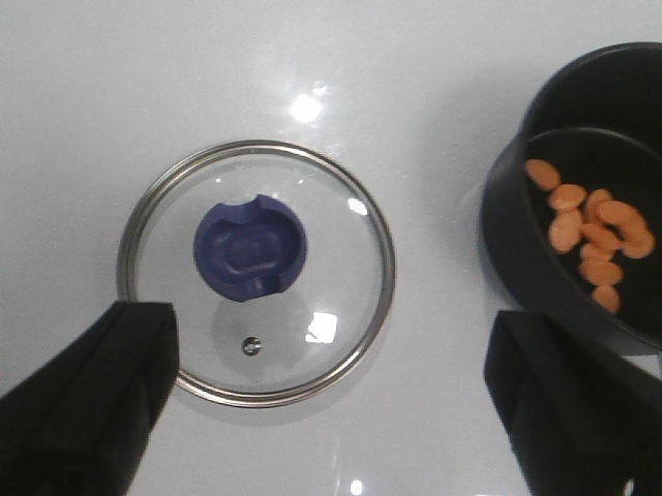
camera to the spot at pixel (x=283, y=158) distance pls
352 mm from the camera.
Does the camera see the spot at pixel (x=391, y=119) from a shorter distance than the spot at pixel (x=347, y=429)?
No
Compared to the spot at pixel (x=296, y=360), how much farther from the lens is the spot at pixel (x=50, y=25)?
The spot at pixel (x=50, y=25) is 59 mm farther back.
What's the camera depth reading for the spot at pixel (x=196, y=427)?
Approximately 301 mm.
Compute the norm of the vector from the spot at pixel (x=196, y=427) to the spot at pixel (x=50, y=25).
About 302 mm.
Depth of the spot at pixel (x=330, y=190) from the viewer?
I'd estimate 346 mm.
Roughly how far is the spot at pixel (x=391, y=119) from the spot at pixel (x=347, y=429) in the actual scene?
Straight line: 209 mm.
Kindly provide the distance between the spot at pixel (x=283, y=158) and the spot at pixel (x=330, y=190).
Somewhere around 40 mm.
